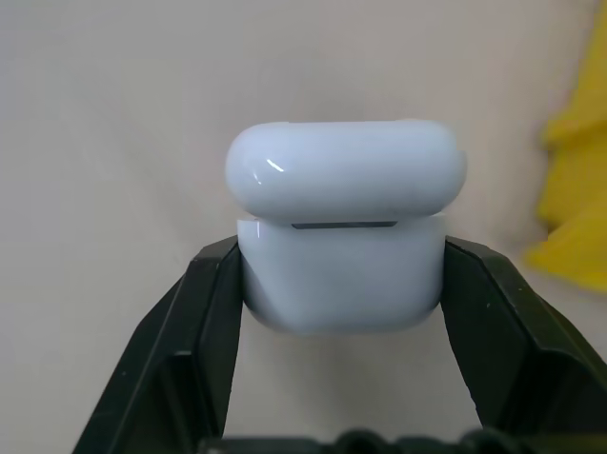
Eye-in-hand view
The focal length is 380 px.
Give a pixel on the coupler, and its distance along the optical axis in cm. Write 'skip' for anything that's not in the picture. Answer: skip
